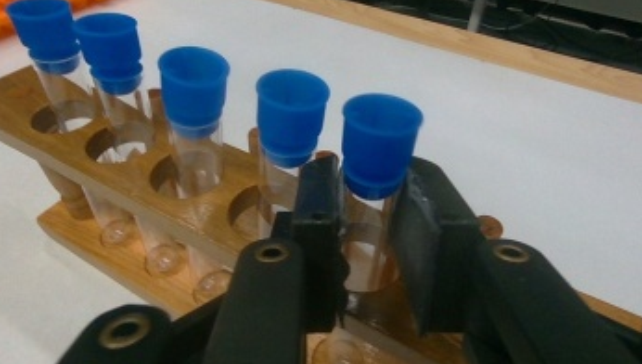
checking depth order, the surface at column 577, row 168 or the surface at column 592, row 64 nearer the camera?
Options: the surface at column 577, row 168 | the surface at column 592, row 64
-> the surface at column 577, row 168
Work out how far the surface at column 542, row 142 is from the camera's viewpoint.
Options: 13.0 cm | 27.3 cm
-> 27.3 cm
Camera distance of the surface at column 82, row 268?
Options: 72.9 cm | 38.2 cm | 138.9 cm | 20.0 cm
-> 20.0 cm
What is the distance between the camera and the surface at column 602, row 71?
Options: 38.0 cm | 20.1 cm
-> 38.0 cm
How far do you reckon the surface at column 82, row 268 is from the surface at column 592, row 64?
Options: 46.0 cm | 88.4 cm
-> 46.0 cm
